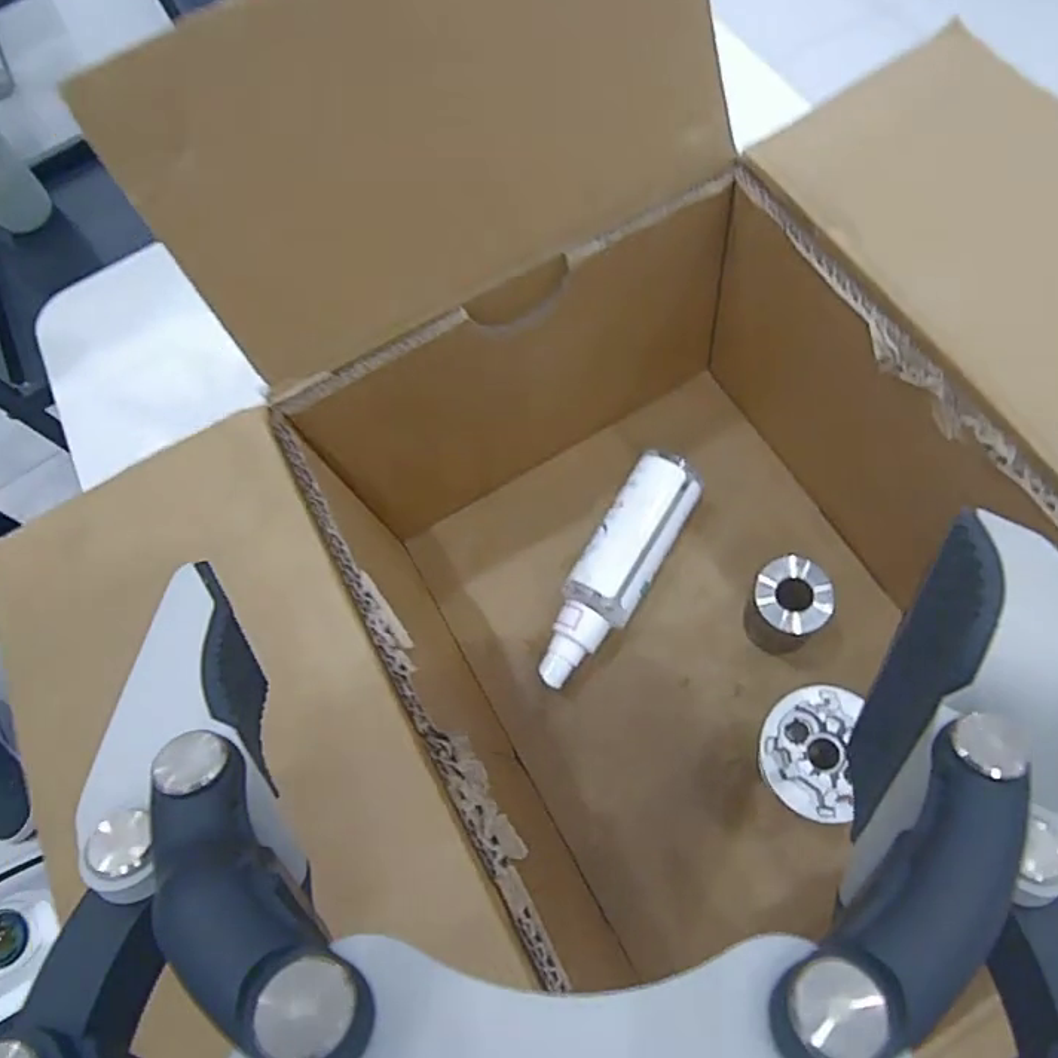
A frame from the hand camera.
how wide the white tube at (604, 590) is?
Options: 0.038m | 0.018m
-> 0.038m
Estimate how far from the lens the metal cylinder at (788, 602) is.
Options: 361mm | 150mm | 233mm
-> 361mm
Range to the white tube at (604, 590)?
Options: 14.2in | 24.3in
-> 14.2in
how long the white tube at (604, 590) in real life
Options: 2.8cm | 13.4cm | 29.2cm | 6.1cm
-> 13.4cm
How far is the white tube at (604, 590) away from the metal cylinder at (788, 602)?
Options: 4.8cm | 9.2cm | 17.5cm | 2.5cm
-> 9.2cm
